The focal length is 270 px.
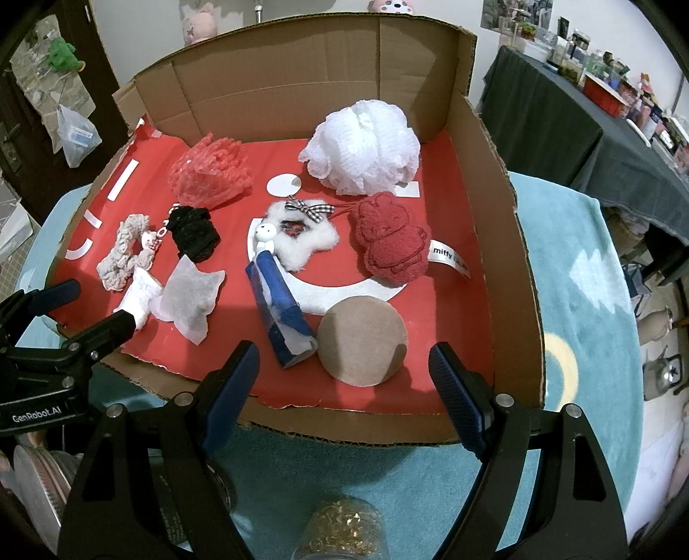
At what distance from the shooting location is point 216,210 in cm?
21.6

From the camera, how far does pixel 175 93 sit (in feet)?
0.652

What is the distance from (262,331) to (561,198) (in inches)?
12.81

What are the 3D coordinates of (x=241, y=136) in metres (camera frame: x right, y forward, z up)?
(-0.116, 0.261, 0.159)

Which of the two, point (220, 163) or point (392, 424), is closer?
point (392, 424)

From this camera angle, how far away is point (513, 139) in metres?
0.664

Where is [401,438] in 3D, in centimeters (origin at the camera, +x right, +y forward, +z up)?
(2.6, 9.7, -7.1)

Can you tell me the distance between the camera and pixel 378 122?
16.9 centimetres

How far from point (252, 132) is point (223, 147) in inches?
3.56

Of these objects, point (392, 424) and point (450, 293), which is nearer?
point (392, 424)

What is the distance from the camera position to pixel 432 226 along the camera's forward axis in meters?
0.194

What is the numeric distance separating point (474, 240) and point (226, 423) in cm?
16.8

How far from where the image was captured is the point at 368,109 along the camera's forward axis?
171 mm

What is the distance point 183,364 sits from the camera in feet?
0.479

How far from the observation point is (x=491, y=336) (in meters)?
0.124

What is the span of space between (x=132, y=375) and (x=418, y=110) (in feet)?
1.018

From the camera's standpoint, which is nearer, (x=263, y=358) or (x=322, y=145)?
(x=263, y=358)

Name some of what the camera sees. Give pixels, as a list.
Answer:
- fluffy teal cloth (572, 241)
